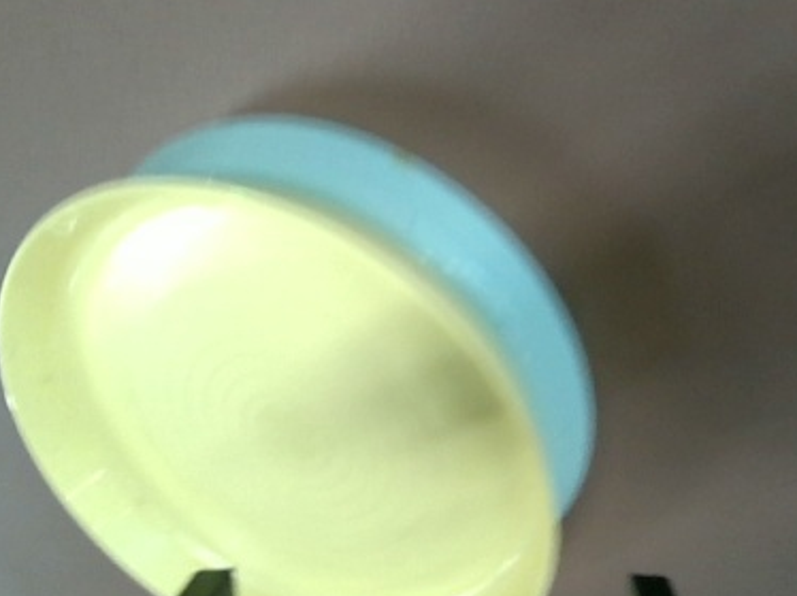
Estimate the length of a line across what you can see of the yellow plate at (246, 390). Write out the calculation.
Physical size ≈ 17.0 cm
Edge pixels: (11, 265), (549, 583)
Size in the image = sqrt((549 - 11)^2 + (583 - 265)^2) = 625 px
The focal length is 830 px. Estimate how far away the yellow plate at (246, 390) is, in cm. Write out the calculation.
Distance = focal length * physical size / size in the image = 830 * 17.0 / 625 = 22.6 cm
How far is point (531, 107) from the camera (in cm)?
20.9
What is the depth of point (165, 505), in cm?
27.4
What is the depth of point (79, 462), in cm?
26.5
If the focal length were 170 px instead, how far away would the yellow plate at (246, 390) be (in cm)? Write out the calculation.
Distance = focal length * physical size / size in the image = 170 * 17.0 / 625 = 4.6 cm
